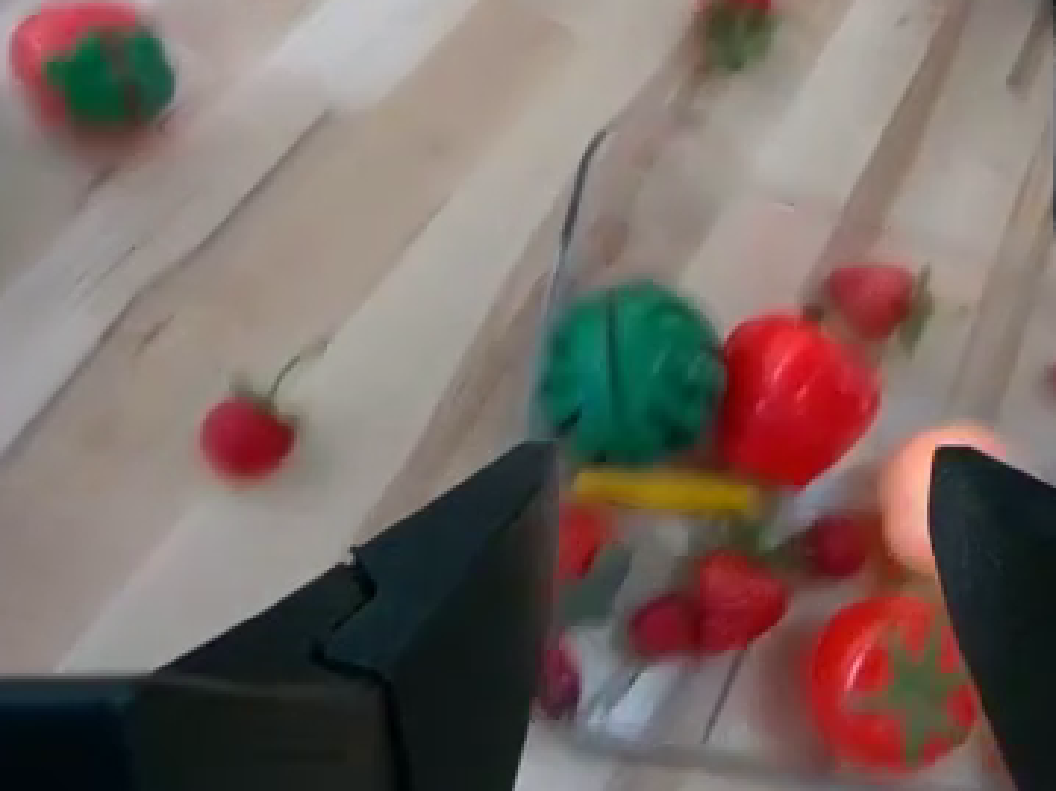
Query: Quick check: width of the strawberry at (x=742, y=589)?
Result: About 2.8 centimeters.
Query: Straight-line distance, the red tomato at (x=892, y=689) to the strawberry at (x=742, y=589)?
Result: About 5.3 centimeters.
